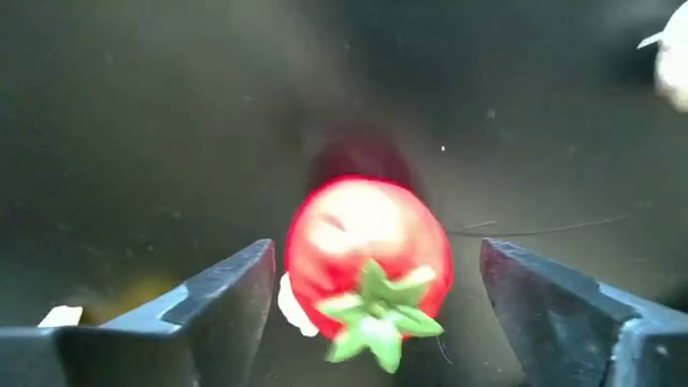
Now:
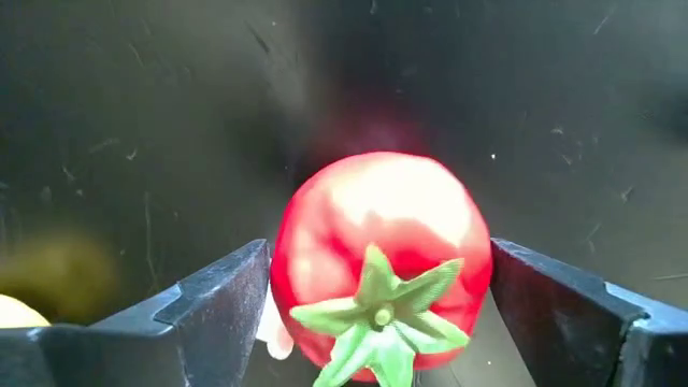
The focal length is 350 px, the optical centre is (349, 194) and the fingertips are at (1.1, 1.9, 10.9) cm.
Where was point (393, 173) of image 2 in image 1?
[359, 202]
